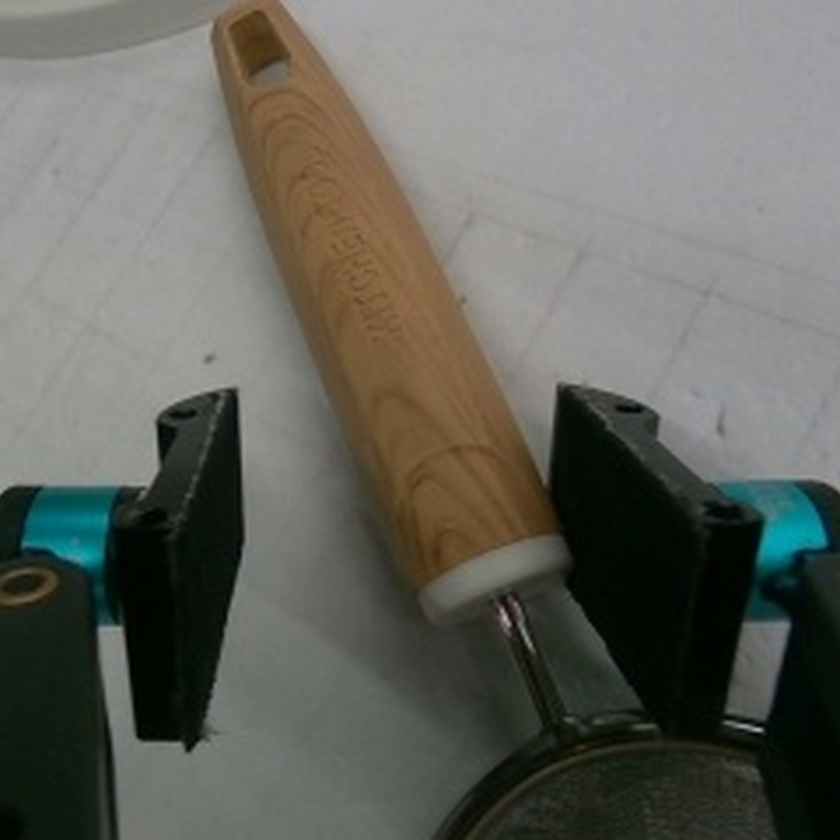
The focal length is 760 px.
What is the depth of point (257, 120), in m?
0.14
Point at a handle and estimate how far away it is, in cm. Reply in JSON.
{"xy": [439, 449], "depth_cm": 10.3}
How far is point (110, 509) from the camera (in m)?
0.08
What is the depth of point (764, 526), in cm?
6.5
